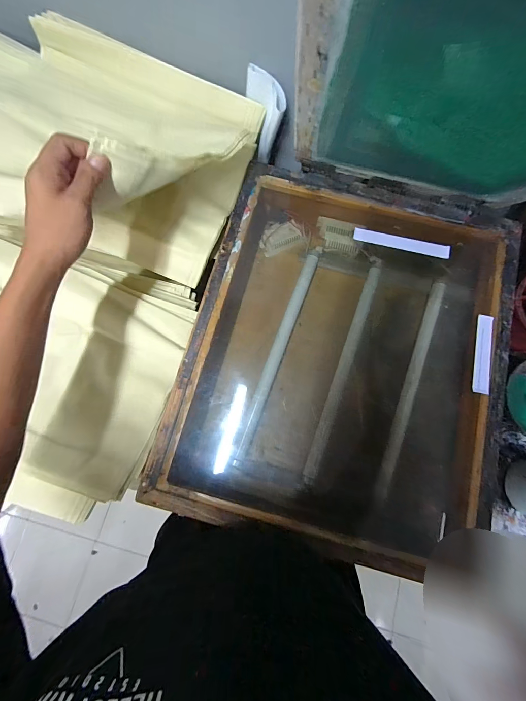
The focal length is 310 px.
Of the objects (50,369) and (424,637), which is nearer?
(50,369)

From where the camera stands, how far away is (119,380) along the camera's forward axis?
51.6 centimetres

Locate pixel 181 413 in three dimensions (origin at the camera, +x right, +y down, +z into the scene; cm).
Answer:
(-12.3, 9.5, 48.3)

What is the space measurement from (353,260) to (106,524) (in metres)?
1.356

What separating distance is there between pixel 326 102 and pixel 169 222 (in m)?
0.328

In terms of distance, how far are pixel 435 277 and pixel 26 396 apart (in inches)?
27.31

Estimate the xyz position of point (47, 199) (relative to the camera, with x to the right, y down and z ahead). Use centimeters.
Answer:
(-20.6, -14.6, 29.6)

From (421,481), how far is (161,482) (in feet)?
1.464

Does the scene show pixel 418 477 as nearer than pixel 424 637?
Yes

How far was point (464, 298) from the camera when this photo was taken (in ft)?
2.009

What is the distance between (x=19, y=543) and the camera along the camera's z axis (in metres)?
1.245

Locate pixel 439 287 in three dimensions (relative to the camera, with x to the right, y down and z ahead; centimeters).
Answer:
(35.0, -12.6, 59.2)

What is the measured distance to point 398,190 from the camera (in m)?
0.534

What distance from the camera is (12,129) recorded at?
468 millimetres

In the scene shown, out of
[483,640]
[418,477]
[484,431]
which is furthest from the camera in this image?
[483,640]

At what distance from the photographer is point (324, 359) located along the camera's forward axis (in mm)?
591

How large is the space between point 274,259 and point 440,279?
0.344 meters

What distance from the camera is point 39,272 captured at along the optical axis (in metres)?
0.311

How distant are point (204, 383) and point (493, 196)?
1.897 ft

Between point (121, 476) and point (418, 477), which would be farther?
point (418, 477)

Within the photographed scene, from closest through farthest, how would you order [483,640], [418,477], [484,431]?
[484,431] → [418,477] → [483,640]

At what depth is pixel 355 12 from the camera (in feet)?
0.653

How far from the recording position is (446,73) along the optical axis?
9.22 inches
